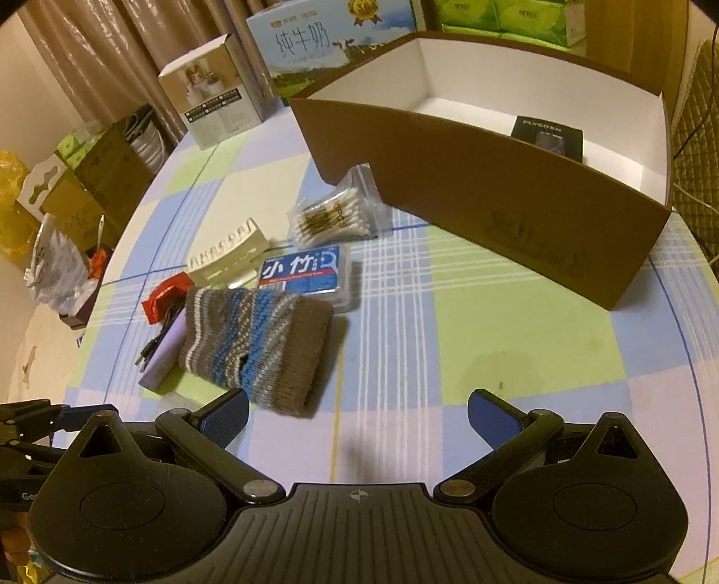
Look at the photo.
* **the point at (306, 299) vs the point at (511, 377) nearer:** the point at (511, 377)
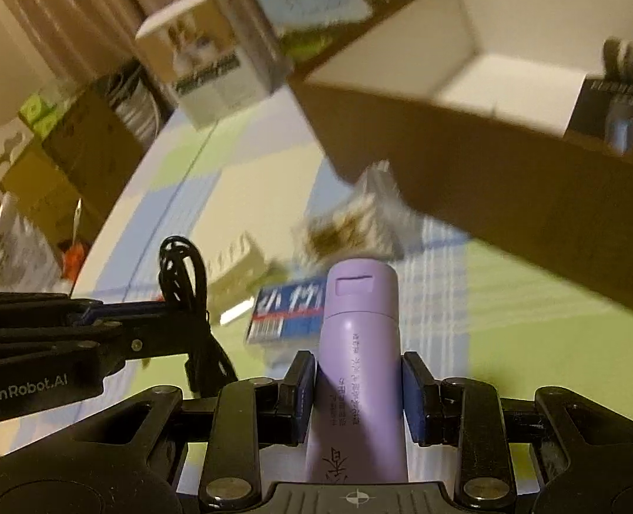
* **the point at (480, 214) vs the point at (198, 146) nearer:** the point at (480, 214)
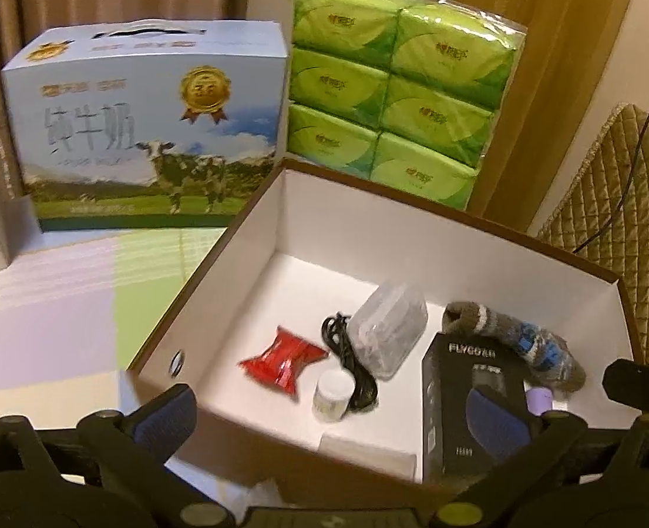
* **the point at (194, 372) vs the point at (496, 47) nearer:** the point at (194, 372)
